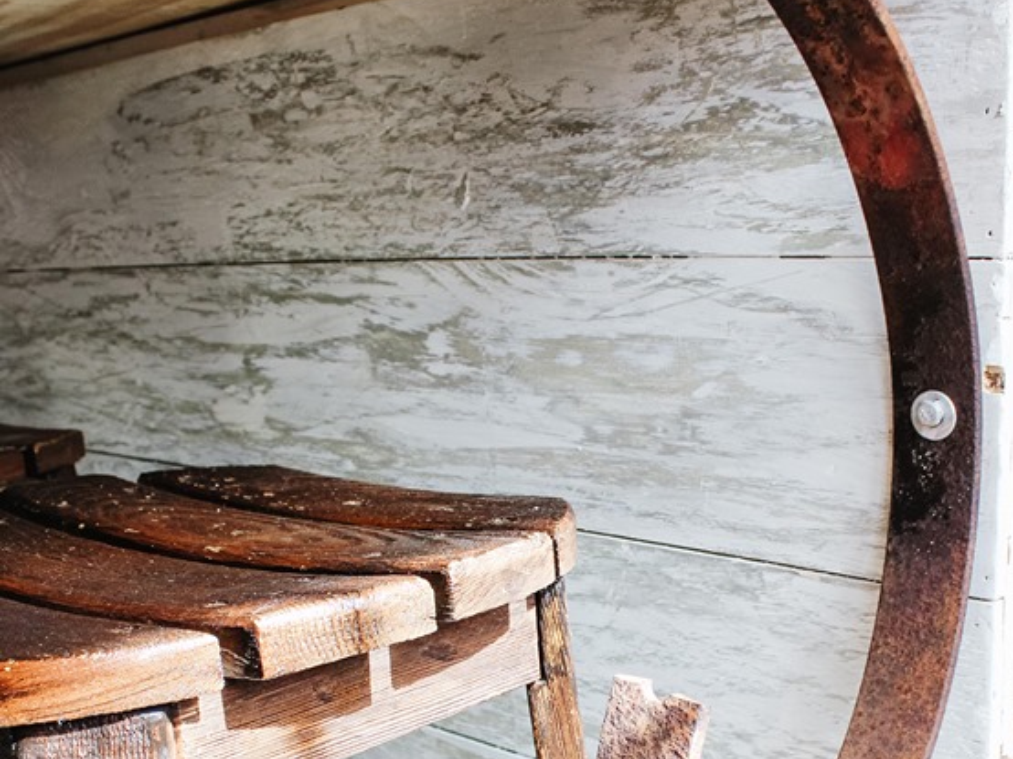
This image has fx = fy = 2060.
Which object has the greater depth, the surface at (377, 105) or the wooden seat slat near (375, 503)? surface at (377, 105)
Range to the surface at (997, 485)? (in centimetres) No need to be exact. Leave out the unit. 141
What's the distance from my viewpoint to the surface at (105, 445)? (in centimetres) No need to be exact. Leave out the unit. 214
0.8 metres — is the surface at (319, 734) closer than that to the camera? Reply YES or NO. NO.
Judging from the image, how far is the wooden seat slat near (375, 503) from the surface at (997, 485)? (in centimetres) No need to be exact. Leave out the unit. 42
